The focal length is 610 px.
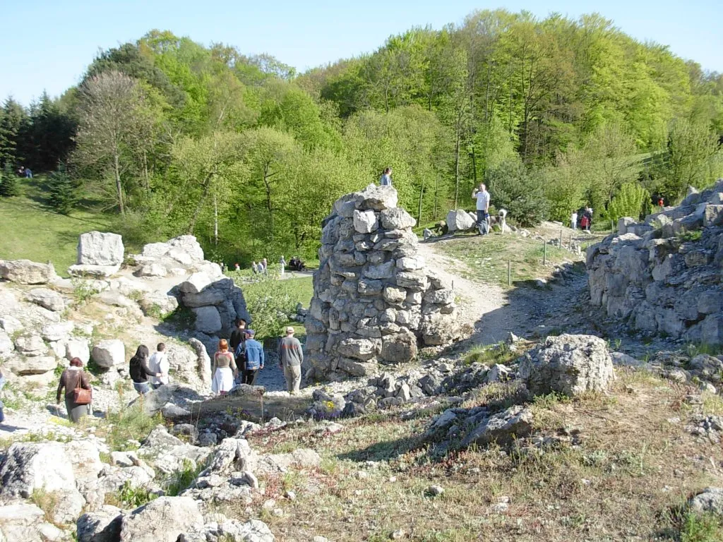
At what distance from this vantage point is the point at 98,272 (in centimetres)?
1942

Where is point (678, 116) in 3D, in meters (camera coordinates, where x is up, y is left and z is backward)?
(14.22, -29.06, -55.56)

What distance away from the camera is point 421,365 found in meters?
16.2

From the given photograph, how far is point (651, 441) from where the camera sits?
23.0ft

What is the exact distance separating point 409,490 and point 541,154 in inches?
1960

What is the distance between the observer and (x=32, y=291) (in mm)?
16000

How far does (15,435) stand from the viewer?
33.1ft

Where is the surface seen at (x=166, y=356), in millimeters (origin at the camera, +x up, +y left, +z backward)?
(-2145, 4882, -15141)

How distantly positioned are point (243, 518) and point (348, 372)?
35.7 feet

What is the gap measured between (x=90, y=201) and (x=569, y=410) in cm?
4601

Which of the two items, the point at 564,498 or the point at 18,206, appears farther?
the point at 18,206

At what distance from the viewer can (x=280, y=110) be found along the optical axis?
54000mm

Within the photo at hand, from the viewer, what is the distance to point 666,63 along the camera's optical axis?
60094 mm

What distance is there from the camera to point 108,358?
49.8ft

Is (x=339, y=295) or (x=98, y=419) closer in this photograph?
(x=98, y=419)

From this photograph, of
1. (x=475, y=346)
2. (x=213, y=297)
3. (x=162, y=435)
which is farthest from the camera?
(x=213, y=297)

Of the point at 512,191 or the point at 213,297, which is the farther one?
the point at 512,191

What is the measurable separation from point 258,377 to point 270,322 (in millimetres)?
3647

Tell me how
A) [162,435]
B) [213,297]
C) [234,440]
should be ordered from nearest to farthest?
1. [234,440]
2. [162,435]
3. [213,297]

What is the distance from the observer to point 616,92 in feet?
176

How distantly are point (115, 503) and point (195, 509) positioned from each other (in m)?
1.72

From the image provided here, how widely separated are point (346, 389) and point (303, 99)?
4256 centimetres

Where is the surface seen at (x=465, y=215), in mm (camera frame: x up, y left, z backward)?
(2514, -4725, -27469)
